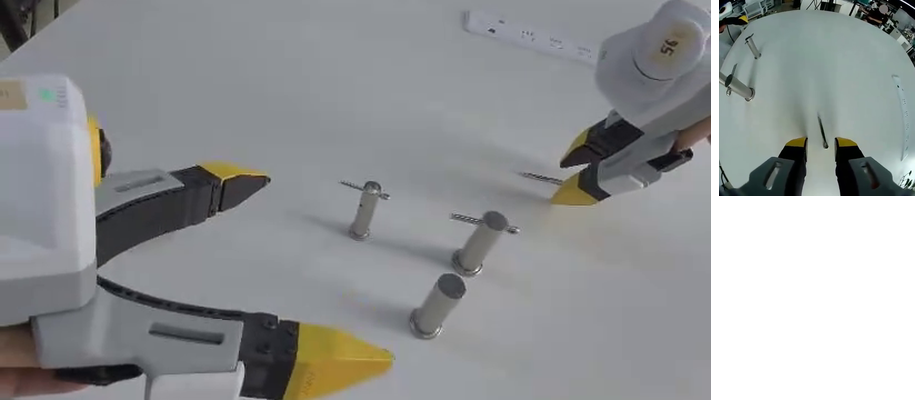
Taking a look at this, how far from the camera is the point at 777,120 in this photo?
0.123m

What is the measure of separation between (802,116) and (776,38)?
213 mm

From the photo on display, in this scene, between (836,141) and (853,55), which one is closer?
(836,141)

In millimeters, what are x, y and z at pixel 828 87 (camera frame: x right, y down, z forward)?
(20, -18, 149)

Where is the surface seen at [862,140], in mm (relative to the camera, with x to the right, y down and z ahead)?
(83, 77, 129)

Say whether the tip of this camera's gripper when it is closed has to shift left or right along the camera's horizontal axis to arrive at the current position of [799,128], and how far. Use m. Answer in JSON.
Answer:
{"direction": "left", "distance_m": 0.031}

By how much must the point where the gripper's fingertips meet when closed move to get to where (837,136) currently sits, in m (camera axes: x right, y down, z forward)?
(0.030, -0.002, 0.003)

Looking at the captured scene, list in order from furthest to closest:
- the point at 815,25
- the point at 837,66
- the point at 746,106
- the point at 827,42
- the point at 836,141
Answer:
the point at 815,25
the point at 827,42
the point at 837,66
the point at 746,106
the point at 836,141

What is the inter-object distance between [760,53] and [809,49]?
0.388 ft

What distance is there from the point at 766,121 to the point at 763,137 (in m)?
0.028

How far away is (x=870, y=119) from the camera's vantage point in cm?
14.2

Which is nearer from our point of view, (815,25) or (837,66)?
(837,66)

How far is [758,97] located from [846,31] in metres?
0.325

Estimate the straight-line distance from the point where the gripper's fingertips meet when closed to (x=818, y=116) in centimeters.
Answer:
3.8

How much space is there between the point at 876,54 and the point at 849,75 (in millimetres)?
173

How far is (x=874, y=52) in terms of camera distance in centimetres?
20.9

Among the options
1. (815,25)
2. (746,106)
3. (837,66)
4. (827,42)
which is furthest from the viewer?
(815,25)

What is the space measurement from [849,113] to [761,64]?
0.656ft

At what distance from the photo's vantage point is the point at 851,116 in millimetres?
139

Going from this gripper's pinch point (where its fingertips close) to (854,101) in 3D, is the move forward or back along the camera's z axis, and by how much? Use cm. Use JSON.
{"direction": "forward", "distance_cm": 2.4}

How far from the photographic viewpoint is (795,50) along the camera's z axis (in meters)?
0.166

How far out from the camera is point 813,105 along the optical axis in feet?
0.450

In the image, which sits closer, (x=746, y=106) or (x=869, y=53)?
(x=746, y=106)

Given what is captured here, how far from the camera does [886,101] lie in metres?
0.160

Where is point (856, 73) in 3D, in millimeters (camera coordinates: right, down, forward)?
(85, -52, 167)

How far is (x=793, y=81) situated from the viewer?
14.5 centimetres

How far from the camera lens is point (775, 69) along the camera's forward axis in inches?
5.82
